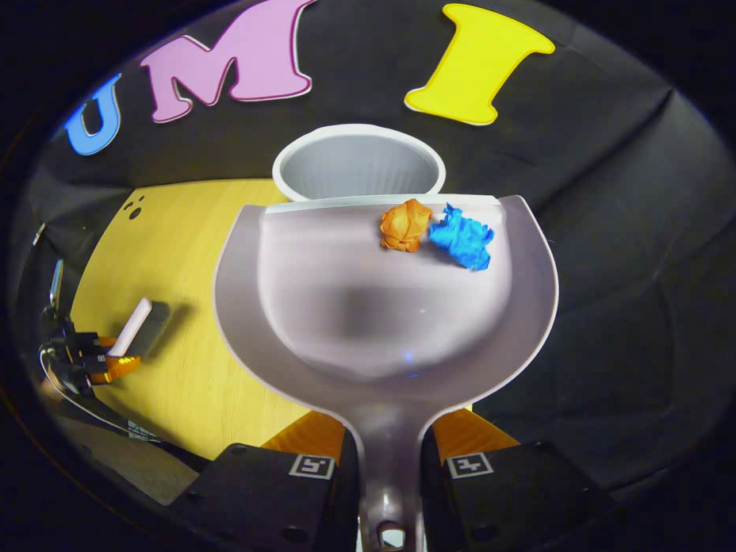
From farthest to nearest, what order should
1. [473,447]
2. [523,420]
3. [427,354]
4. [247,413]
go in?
1. [523,420]
2. [247,413]
3. [427,354]
4. [473,447]

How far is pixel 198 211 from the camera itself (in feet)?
1.532

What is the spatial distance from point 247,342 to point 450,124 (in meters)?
0.436

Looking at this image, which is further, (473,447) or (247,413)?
(247,413)

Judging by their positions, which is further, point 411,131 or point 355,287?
point 411,131

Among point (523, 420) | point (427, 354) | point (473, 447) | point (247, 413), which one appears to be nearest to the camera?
point (473, 447)

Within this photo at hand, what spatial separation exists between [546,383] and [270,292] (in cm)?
72.0

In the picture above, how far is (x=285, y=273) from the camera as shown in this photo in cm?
18.2

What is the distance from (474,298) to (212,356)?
43.7 centimetres

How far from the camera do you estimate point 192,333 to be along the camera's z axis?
1.262 ft

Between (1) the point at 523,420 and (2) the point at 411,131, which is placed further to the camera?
(1) the point at 523,420

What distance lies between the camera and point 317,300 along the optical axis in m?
0.173

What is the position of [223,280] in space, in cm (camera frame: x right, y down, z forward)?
(-9.3, 0.3, 14.4)

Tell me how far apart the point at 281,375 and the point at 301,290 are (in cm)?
7.2

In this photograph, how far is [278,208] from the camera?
0.189 meters

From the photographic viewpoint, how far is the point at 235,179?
514mm

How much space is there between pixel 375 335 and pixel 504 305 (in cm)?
9.0

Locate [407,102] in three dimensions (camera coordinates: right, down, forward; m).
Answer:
(0.053, -0.304, 0.301)

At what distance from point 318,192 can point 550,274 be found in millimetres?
370

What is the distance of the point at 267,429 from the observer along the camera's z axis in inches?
12.90

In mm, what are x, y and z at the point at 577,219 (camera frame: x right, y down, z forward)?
(445, -145, 393)

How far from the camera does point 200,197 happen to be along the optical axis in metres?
0.482

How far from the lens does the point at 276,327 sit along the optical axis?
0.541 feet
